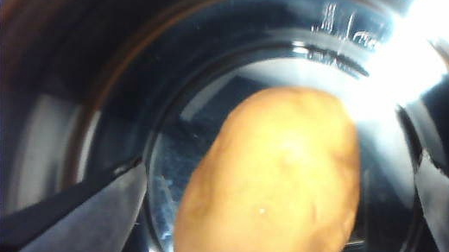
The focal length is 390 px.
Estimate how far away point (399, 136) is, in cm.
18.3
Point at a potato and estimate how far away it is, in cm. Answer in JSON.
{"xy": [270, 198], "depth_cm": 11.9}
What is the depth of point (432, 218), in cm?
11.2
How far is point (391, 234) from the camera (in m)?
0.171
